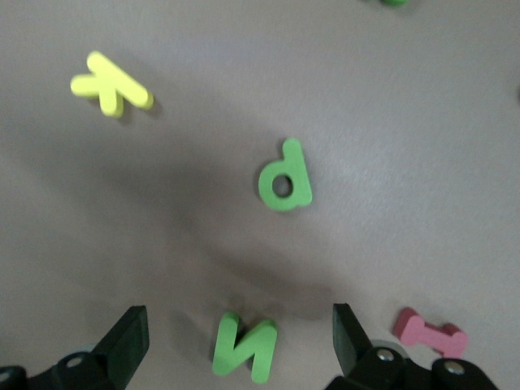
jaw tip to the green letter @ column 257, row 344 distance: 0.018 m.
